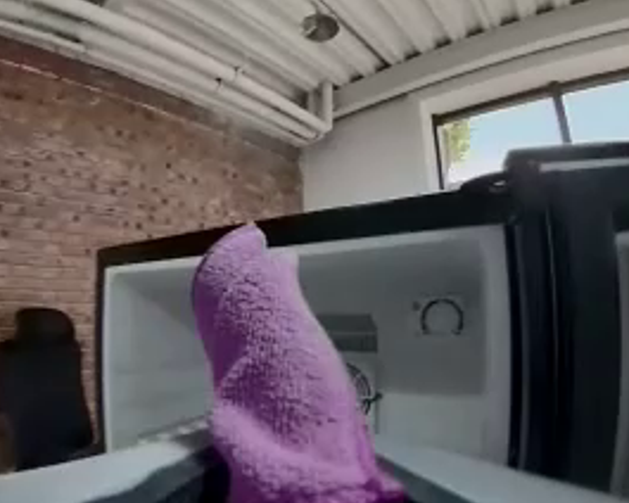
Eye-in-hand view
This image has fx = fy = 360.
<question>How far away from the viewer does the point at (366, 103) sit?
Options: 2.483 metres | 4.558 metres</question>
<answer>2.483 metres</answer>
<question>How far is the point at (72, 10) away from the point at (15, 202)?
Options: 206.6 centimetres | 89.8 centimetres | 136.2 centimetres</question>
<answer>89.8 centimetres</answer>
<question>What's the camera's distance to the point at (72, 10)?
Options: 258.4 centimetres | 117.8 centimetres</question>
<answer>117.8 centimetres</answer>
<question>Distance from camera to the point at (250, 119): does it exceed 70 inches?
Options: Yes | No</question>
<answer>Yes</answer>
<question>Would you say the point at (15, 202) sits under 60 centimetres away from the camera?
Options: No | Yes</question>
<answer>No</answer>
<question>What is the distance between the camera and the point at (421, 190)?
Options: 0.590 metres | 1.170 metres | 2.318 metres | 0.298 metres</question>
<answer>2.318 metres</answer>
